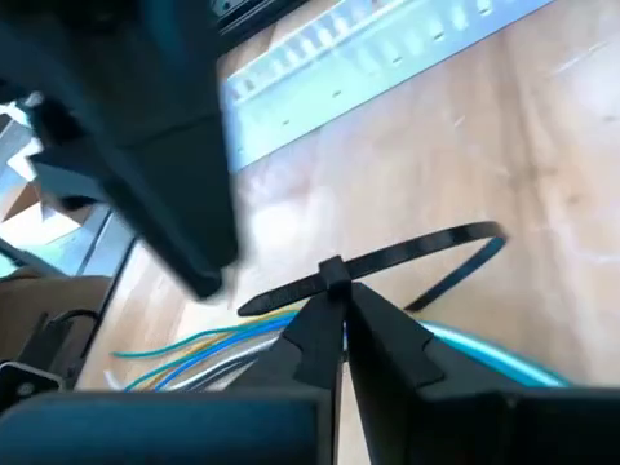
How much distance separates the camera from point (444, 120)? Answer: roughly 22.9 centimeters
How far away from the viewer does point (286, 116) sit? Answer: roughly 29.1 centimeters
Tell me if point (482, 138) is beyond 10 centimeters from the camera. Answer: yes
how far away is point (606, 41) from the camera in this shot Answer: roughly 19.4 centimeters
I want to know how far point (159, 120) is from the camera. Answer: roughly 9.4 centimeters
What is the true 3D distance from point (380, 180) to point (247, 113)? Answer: roughly 11.3 centimeters
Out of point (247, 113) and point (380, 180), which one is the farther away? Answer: point (247, 113)
